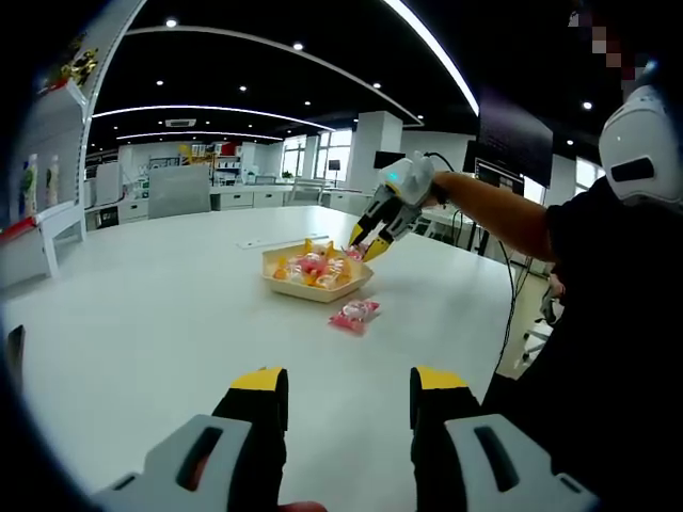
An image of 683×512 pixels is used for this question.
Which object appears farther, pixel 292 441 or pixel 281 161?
pixel 281 161

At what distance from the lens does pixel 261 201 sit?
7.923ft

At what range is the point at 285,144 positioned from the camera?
18.379 ft

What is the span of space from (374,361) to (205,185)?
1.525 m

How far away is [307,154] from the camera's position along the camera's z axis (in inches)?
217.09

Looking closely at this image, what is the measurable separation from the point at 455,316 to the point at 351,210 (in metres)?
3.410

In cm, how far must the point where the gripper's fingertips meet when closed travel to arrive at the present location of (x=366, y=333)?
17.5

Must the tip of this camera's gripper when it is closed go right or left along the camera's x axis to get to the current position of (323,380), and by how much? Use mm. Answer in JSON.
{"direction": "left", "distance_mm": 22}

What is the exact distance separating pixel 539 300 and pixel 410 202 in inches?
132.31

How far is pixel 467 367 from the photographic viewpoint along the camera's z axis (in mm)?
233

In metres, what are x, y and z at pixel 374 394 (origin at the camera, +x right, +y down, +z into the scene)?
(0.025, 0.132, 0.194)

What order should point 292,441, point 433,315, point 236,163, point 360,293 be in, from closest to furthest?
point 292,441 → point 433,315 → point 360,293 → point 236,163

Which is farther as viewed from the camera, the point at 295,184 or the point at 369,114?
the point at 369,114

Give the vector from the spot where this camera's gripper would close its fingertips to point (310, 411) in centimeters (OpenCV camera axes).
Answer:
(-3.2, 8.5, 4.3)

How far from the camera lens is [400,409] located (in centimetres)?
17.7

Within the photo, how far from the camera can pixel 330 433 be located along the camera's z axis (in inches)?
5.78

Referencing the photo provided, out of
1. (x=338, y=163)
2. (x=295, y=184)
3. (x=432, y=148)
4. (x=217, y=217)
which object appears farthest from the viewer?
(x=338, y=163)

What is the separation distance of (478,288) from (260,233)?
0.649 meters

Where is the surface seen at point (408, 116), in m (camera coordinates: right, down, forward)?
(1.308, -3.144, 4.081)

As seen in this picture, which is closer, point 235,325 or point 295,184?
point 235,325

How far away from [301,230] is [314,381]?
0.619 metres

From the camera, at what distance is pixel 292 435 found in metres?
0.139

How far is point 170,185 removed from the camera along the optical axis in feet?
3.406

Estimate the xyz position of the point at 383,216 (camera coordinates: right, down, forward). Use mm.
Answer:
(64, -80, 399)

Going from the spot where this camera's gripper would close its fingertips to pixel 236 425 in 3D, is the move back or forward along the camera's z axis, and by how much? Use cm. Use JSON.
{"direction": "back", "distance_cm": 7.4}

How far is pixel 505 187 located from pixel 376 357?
1.081 m

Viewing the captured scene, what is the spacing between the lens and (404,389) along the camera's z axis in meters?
0.202
